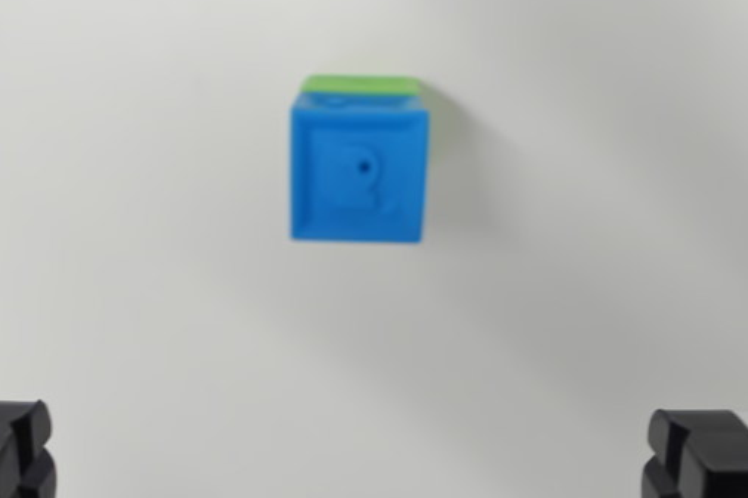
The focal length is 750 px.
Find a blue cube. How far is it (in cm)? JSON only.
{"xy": [358, 126], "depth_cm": 28.9}
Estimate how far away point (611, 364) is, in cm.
42.5
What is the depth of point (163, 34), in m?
0.378
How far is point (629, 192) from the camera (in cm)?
39.8
